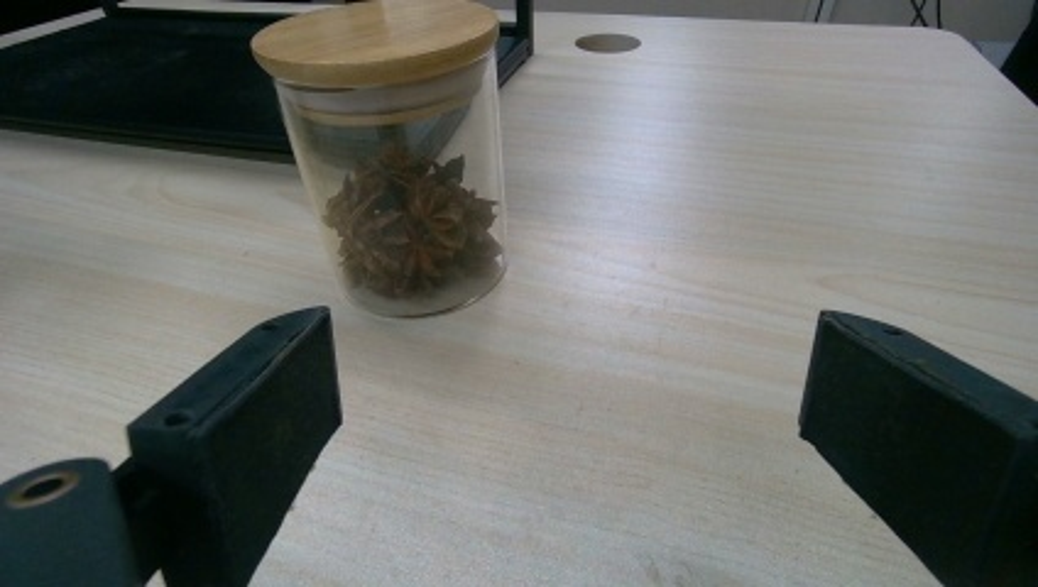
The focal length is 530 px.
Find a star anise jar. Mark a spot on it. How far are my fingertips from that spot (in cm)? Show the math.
Where the fingertips would meet: pixel (560, 325), depth ≈ 11.2 cm
Star anise jar: pixel (380, 67), depth ≈ 12.6 cm
Ahead = object depth - fingertip depth = 12.6 - 11.2 = 1.4 cm
Right of the fingertips ≈ -4.1 cm
Down from the fingertips ≈ -6.0 cm
Distance = √(ahead² + right² + down²) = √(1.4² + (-4.1)² + (-6.0)²) = 7.4 cm
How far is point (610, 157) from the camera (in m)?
0.26
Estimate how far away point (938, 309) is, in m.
0.18
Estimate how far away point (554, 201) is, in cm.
23.5
